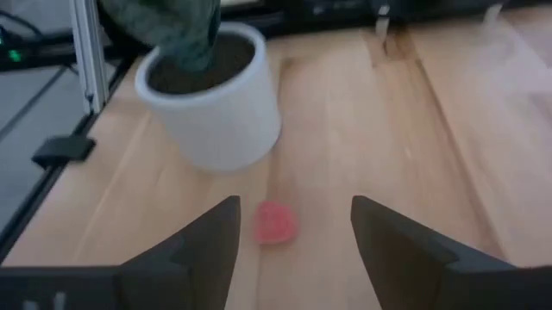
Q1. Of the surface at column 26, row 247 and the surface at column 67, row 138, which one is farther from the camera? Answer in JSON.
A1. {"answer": "surface at column 67, row 138"}

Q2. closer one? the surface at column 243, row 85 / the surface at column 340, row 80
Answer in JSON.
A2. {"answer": "surface at column 243, row 85"}

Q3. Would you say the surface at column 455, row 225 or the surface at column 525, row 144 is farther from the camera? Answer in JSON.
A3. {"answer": "surface at column 525, row 144"}

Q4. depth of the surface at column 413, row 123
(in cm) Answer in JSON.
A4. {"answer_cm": 22.3}

